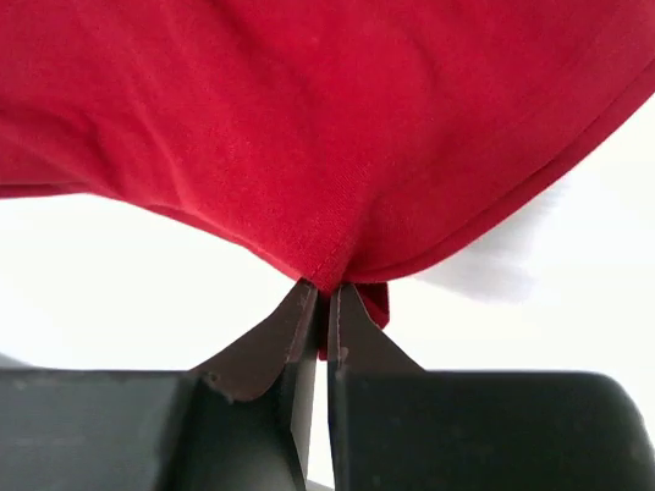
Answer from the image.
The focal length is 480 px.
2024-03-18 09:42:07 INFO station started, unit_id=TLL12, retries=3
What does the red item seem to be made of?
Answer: It seems to be made of soft fabric.
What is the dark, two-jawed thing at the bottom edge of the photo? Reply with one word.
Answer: Gripper
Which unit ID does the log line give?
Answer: TLL12
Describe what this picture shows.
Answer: A dark two-fingered gripper is pinching the edge of a piece of red cloth over a white surface.
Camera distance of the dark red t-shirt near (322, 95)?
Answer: 0.231 metres.
